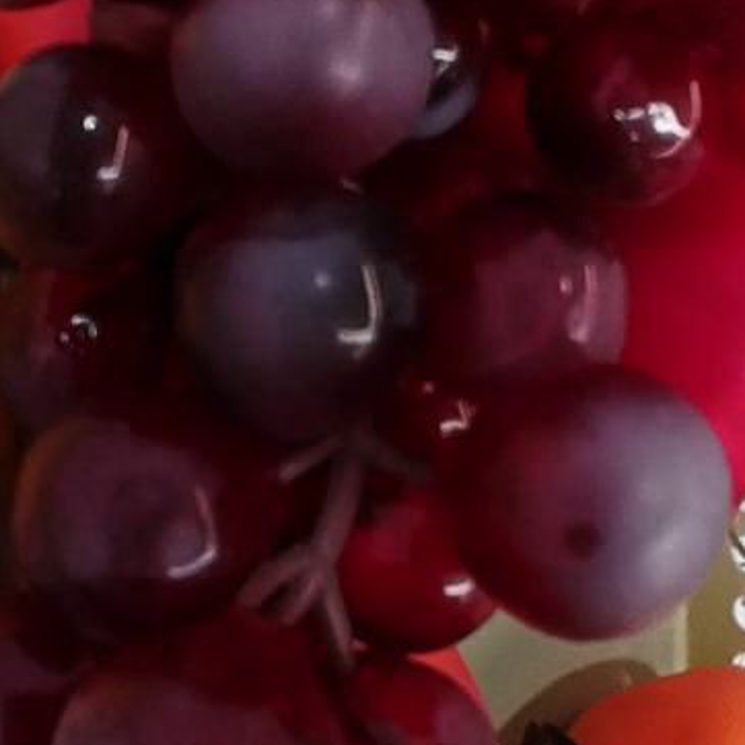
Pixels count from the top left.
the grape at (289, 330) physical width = 1.8 cm.
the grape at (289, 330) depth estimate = 4.8 cm.
